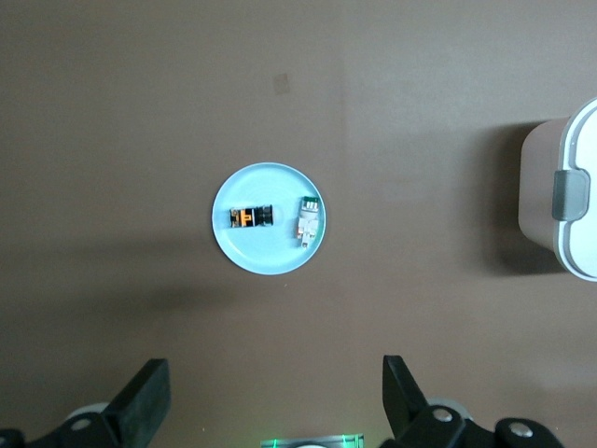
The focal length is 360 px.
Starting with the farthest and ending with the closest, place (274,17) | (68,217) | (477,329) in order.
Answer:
1. (477,329)
2. (68,217)
3. (274,17)

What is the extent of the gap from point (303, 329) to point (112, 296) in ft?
1.122

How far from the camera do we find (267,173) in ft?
1.930

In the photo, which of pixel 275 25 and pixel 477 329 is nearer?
pixel 275 25

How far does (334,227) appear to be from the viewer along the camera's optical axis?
2.003 feet

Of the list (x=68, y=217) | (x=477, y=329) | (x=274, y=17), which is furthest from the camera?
(x=477, y=329)

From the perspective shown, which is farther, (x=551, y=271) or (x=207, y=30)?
(x=551, y=271)

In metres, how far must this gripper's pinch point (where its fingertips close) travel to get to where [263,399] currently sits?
0.571

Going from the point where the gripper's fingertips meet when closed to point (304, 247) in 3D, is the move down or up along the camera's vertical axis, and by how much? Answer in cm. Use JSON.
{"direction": "up", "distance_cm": 2.9}

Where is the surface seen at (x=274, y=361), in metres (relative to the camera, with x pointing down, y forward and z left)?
(0.243, 0.657, 0.049)

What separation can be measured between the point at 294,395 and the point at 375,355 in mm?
169

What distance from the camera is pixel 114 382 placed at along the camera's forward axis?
0.663 metres

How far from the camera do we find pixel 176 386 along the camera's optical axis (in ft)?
2.184

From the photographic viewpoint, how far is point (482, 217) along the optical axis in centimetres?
60.8

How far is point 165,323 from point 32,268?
0.247 metres

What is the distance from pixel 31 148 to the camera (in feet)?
1.913

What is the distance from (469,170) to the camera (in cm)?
59.3

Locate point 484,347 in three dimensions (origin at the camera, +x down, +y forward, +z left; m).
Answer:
(0.218, 0.653, -0.333)

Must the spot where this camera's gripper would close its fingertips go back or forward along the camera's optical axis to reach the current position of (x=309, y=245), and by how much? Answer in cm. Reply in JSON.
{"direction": "forward", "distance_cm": 43.5}

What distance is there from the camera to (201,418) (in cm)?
67.9

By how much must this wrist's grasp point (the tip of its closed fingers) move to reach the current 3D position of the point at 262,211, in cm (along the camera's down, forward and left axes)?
(-8.9, 41.9, 5.2)

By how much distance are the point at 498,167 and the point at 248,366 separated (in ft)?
1.815

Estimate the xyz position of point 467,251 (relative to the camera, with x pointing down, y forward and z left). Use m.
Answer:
(0.040, 0.619, -0.286)

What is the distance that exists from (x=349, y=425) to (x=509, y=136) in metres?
0.587

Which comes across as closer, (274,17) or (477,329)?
(274,17)

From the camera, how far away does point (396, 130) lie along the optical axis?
0.580 metres

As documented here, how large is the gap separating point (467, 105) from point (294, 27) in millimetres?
299
